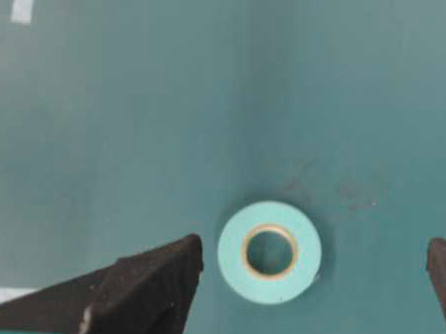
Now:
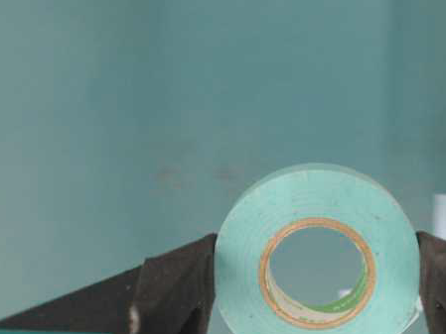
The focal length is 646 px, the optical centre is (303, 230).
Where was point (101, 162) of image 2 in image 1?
[238, 170]
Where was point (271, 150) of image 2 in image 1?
[392, 175]
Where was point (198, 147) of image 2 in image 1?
[325, 165]
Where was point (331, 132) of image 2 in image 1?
out of view
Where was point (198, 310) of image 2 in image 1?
on the gripper
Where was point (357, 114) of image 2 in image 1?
out of view
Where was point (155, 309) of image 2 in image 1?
on the gripper
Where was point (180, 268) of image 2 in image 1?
on the gripper
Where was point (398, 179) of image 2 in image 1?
out of view
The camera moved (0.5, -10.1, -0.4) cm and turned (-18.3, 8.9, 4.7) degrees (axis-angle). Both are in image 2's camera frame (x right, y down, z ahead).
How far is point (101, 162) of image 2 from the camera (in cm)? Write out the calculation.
Match in image 1: (238, 170)
Lens distortion: small
Corrected for the turn = (238, 170) rotated by (18.3, -8.9, -4.7) degrees = (109, -47)
Parallax in y = -47 - 162 = -209 px
Pixels from centre = -47 - 230 = -277 px
Depth = (focal length × move down - pixels from centre × move ahead) / parallax = (646 × (-10.1) - (-277) × (-0.4)) / (-209) = (-6524.6 - 110.8) / (-209) = -6635.4 / (-209) = 31.7 cm
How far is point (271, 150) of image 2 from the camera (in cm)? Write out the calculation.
Match in image 1: (392, 175)
Lens distortion: small
Corrected for the turn = (392, 175) rotated by (18.3, -8.9, -4.7) degrees = (279, -49)
Parallax in y = -49 - 150 = -199 px
Pixels from centre = -49 - 230 = -279 px
Depth = (focal length × move down - pixels from centre × move ahead) / parallax = (646 × (-10.1) - (-279) × (-0.4)) / (-199) = (-6524.6 - 111.6) / (-199) = -6636.2 / (-199) = 33.3 cm
